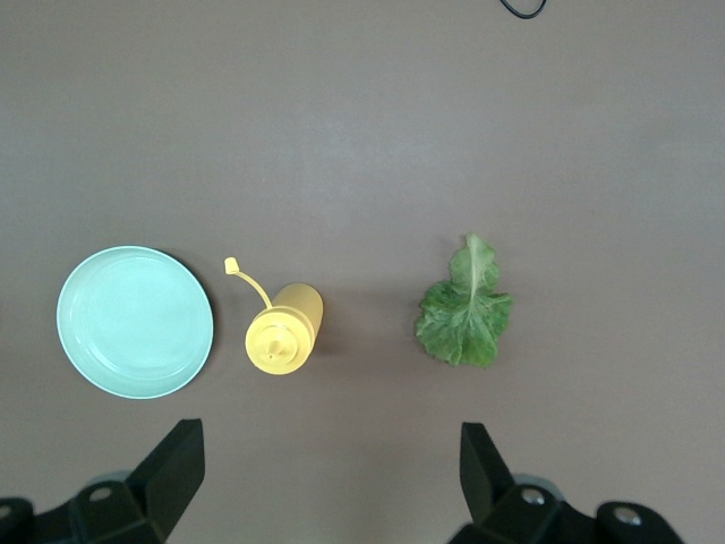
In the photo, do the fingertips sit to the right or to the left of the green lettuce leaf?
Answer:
Left
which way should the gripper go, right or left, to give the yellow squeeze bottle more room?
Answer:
Right
